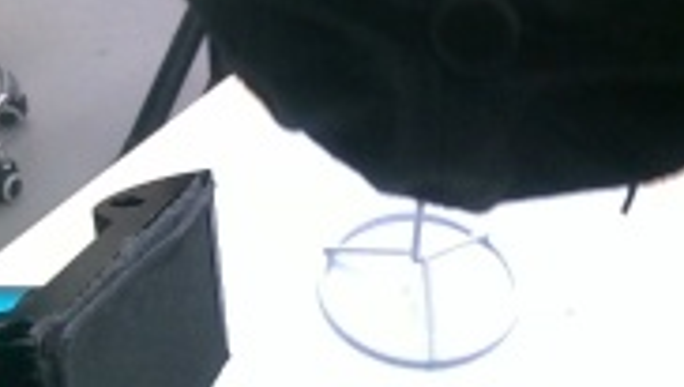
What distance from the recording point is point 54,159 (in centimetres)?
161.3

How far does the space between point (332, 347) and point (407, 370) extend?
0.049 m

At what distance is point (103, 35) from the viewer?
1937 millimetres

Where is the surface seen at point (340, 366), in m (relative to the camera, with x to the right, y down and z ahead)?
(0.001, 0.105, 0.503)

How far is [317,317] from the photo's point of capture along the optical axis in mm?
532

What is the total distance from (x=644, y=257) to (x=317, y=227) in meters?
0.242

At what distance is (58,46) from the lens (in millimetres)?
1891

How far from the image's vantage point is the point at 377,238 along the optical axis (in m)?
0.582

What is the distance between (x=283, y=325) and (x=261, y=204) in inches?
4.51

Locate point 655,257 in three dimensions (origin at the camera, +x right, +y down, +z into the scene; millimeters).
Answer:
(235, 48, 586)

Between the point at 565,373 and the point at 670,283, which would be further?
the point at 670,283

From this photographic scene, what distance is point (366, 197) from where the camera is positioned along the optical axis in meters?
0.621

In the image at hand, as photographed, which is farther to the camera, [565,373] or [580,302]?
[580,302]

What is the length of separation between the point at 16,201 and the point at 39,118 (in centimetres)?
24.2

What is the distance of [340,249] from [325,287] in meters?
0.034

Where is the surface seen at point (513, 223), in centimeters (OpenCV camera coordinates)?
(13.0, 2.3, 60.5)

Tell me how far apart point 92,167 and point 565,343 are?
124.8 centimetres

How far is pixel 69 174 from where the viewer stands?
5.201 feet

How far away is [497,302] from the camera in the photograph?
1.783ft

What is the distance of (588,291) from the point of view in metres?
0.556
